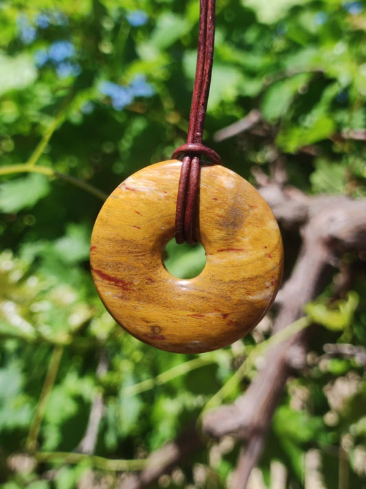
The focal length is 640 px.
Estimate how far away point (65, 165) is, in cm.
24.2
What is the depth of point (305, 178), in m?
0.266
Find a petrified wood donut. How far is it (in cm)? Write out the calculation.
Pixel: (221, 275)
Opposite edges: (92, 235), (279, 283)
Span in pixels = √((279 − 92)² + (283 − 235)²) = 193 px
Actual span ≈ 4.2 cm
Distance from the camera = focal length × actual span / span in pixels = 640 × 4.2 / 193 = 13.9 cm
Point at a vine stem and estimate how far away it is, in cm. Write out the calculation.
Pixel: (252, 361)
Opposite edges: (198, 416), (307, 316)
Span in pixels = √((307 − 198)² + (416 − 316)²) = 148 px
Actual span ≈ 5.4 cm
Distance from the camera = focal length × actual span / span in pixels = 640 × 5.4 / 148 = 23.4 cm
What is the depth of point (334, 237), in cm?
21.4
